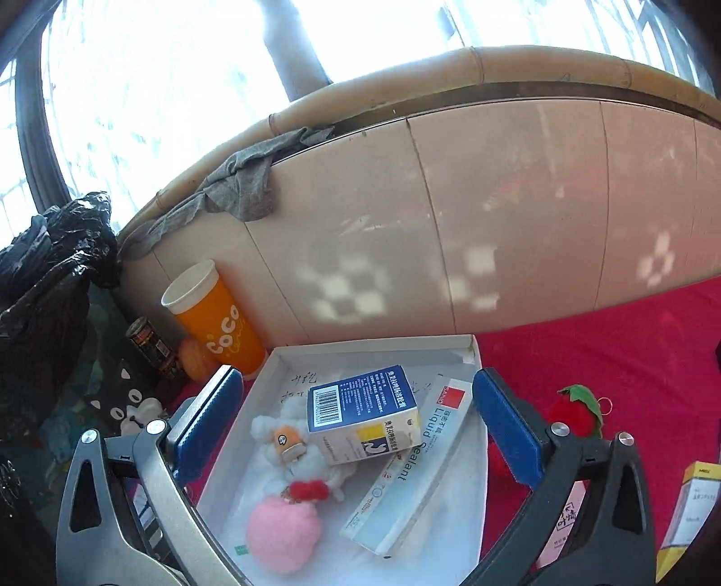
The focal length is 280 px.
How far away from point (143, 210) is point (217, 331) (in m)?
0.24

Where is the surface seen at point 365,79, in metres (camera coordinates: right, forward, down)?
(0.008, 0.206, -0.204)

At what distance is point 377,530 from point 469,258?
259 mm

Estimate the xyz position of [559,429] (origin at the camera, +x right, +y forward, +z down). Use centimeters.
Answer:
(6.1, 6.0, 4.1)

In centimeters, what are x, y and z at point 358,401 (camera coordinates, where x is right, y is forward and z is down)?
(0.1, 19.4, 7.8)

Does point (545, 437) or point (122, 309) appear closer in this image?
point (545, 437)

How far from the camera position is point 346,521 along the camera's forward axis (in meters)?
0.18

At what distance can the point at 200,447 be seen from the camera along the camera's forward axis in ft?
0.22

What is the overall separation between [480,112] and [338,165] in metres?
0.14

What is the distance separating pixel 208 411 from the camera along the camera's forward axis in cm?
7.7

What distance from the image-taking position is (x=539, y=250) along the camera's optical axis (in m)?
0.24

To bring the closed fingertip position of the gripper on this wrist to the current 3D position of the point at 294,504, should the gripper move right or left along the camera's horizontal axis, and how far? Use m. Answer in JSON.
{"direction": "left", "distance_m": 0.053}

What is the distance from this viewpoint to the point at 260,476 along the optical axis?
9.52 inches

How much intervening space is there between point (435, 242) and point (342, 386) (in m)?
0.16

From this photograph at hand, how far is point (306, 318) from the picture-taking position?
1.167 feet

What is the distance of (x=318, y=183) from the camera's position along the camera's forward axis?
247 mm

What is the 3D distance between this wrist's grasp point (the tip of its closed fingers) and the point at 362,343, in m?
0.18

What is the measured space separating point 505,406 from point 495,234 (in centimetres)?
20.7

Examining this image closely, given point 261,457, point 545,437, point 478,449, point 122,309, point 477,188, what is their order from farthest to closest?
point 122,309 > point 261,457 > point 477,188 > point 478,449 > point 545,437

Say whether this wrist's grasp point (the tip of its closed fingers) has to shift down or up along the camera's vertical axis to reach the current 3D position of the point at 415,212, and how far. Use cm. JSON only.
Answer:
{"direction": "up", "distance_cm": 11.4}

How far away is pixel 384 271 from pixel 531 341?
190 mm

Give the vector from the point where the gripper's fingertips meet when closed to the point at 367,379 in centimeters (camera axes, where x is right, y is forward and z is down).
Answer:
(0.7, 8.3, 3.0)

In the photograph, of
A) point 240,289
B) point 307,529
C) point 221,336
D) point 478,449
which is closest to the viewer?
point 307,529

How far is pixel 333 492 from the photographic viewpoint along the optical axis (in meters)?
0.19

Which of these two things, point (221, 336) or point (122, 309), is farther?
point (122, 309)

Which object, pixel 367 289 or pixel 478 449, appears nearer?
pixel 478 449

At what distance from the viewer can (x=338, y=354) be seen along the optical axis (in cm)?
32.5
